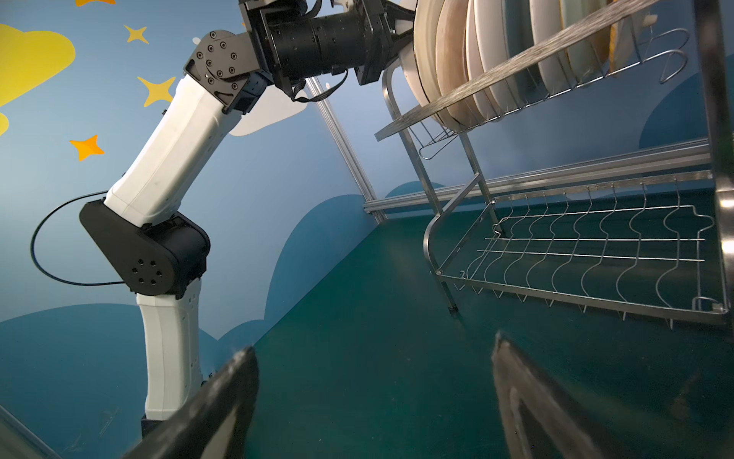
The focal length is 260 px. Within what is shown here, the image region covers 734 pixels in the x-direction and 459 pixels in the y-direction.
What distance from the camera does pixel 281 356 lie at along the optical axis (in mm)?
629

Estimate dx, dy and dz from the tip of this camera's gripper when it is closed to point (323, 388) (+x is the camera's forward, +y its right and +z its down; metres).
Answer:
(0.383, -0.084, 0.259)

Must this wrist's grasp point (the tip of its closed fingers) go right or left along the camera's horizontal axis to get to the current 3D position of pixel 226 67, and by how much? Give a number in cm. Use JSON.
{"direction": "left", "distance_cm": 15.6}

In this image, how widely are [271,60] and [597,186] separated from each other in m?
0.55

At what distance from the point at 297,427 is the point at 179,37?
36.76 inches

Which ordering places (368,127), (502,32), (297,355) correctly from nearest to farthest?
(502,32) → (297,355) → (368,127)

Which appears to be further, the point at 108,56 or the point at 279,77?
the point at 108,56

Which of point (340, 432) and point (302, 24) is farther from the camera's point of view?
point (340, 432)

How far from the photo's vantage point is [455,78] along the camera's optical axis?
29.6cm

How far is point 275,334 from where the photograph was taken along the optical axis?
737 mm

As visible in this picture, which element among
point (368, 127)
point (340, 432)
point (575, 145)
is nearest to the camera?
point (340, 432)

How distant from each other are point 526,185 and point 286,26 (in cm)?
55.4

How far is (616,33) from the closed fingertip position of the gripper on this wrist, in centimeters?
29.2

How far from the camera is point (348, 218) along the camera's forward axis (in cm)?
102.5

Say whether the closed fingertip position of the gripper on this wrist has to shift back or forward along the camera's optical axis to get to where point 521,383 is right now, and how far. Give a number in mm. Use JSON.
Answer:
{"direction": "back", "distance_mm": 17}

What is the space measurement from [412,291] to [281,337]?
39.2 centimetres

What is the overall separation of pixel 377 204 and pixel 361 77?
2.265 feet

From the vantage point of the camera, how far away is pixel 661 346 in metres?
0.28

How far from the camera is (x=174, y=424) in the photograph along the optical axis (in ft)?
0.20

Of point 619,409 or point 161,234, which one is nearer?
point 619,409

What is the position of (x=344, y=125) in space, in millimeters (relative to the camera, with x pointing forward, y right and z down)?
(995, -95, -305)

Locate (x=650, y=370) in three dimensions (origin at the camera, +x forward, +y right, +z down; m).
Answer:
(0.271, 0.297, 0.159)

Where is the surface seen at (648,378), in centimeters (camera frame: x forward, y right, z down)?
(26.7, 28.9, 16.4)

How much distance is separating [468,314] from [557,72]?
0.36m

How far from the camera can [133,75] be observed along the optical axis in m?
0.65

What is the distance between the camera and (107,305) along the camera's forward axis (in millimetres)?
614

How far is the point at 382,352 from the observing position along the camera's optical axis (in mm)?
479
